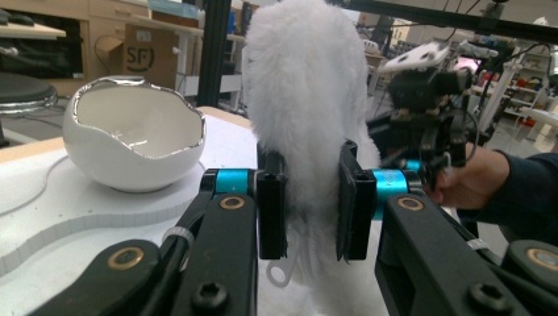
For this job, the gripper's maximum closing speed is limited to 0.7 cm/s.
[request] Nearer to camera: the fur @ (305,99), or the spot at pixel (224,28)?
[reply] fur @ (305,99)
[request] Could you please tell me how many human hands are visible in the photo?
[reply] One hand
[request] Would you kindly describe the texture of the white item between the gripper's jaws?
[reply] Soft, fluffy and furry
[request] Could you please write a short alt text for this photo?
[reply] A robotic gripper holds a fluffy white item beside a white bowl with a wavy, silvery rim.
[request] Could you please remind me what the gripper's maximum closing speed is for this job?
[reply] The gripper's maximum closing speed is 0.7 cm/s.
